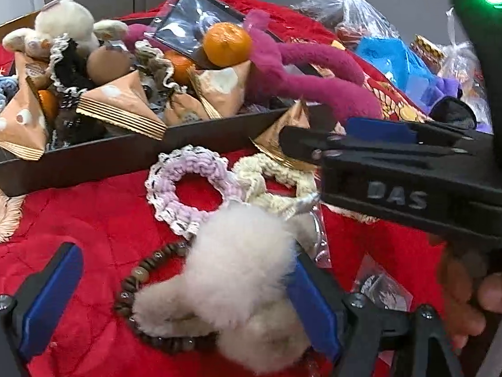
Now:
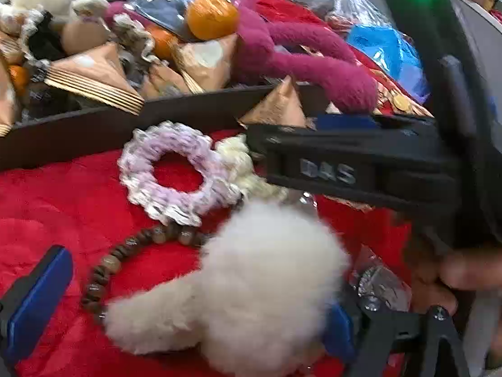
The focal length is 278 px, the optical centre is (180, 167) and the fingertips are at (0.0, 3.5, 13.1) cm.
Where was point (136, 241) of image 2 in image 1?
[162, 254]
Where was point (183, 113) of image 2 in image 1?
[203, 136]
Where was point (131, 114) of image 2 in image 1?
[155, 139]
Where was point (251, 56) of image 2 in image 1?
[264, 82]
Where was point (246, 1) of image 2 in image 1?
[258, 21]
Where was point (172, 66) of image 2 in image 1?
[191, 92]
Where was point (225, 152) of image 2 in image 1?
[240, 173]
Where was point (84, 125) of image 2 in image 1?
[112, 149]
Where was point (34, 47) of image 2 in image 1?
[60, 74]
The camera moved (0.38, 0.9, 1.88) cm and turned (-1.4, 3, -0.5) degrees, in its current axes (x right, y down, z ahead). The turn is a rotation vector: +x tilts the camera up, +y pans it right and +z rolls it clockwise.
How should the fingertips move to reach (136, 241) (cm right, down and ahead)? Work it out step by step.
Same point in image 1: (162, 254)
Lens distortion: too large to triangulate
Estimated depth ≈ 14.1 cm
Right of the camera ≈ -2.3 cm
Down from the camera ≈ 3.9 cm
Offset = (right, down, depth) - fingertips = (-2.3, 3.9, 14.1) - (0.0, 3.5, 13.1) = (-2.3, 0.4, 1.0) cm
Between the fingers? maybe
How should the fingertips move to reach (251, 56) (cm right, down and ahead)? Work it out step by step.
Same point in image 1: (264, 82)
Lens distortion: too large to triangulate
Estimated depth ≈ 18.8 cm
Right of the camera ≈ 5.3 cm
Down from the camera ≈ -8.2 cm
Offset = (right, down, depth) - fingertips = (5.3, -8.2, 18.8) - (0.0, 3.5, 13.1) = (5.3, -11.7, 5.7) cm
Between the fingers? no
